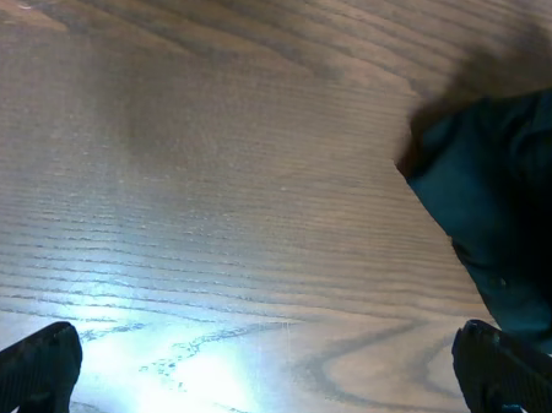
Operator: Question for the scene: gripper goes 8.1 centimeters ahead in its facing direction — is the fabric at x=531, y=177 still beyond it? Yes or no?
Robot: Yes.
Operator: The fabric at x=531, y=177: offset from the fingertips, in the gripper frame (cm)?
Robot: right: 18.8, down: 3.7, forward: 19.3
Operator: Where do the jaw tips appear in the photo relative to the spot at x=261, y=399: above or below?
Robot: Above.
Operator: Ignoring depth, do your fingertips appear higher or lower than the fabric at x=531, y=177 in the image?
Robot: Lower.
